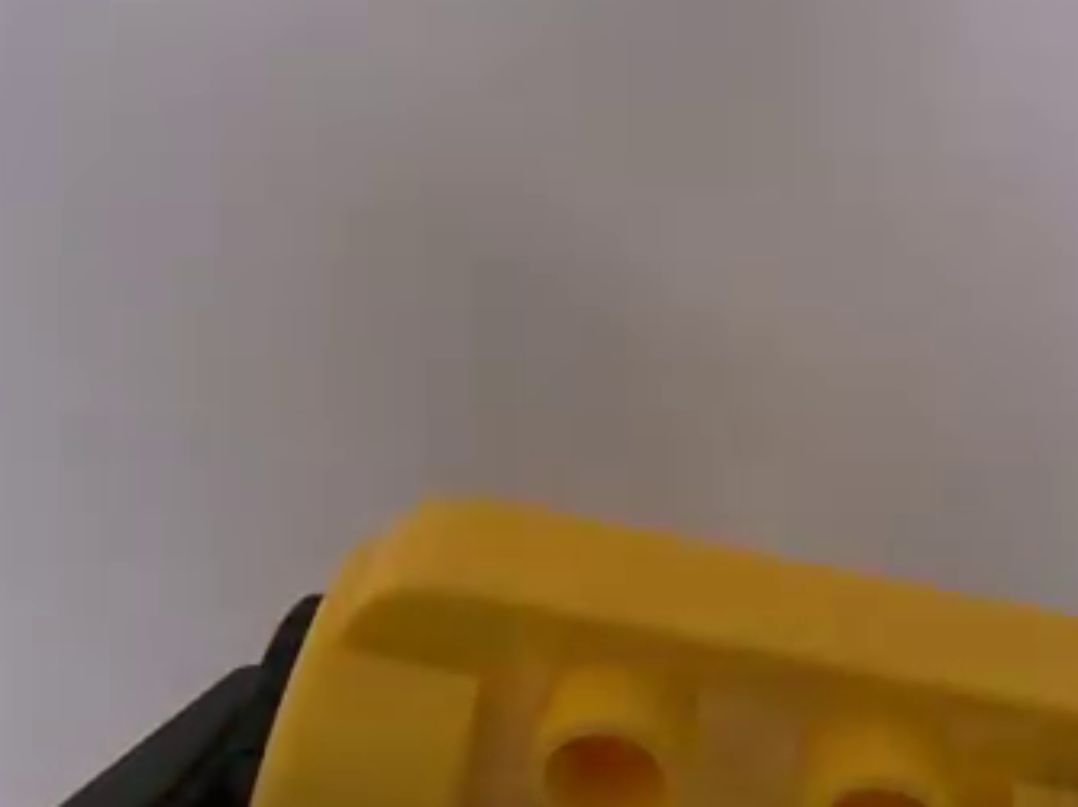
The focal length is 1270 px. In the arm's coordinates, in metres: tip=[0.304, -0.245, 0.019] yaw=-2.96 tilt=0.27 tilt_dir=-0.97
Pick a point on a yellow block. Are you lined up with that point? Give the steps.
Yellow block: pixel (727, 595)
Going straight down, the gripper lands at: (712, 724)
Gap right in the picture: about 0.003 m
Gap up in the picture: about 0.017 m
Picture right, in the arm's axes = (cos(yaw), sin(yaw)) = (cos(-2.96), sin(-2.96)) = (-0.984, -0.181)
Picture up, in the arm's axes = (-sin(yaw), cos(yaw)) = (0.181, -0.984)
Move = gap right * picture right + gap up * picture up = 0.003 * (-0.984, -0.181) + 0.017 * (0.181, -0.984) = (0.000, -0.017) m
New position = tip + move = (0.304, -0.245) + (0.000, -0.017) = (0.304, -0.262) m
Length of the move = sqrt(0.000^2 + (-0.017)^2) = 0.017 m
Lined up (within 0.02 m)? 0.017 < 0.02, so yes
